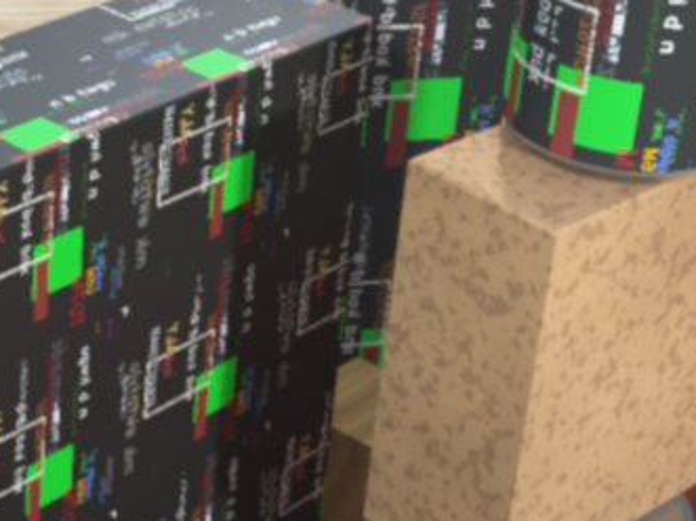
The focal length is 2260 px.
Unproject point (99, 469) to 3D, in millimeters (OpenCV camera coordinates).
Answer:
(-64, 54, 576)

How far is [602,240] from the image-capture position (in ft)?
1.60

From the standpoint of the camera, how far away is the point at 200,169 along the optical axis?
56.1 cm

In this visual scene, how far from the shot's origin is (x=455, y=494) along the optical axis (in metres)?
0.52

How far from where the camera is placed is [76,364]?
21.71 inches

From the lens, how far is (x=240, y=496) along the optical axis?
636mm

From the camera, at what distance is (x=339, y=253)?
62.8cm

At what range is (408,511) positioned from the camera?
21.01 inches

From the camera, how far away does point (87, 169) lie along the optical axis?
1.725ft
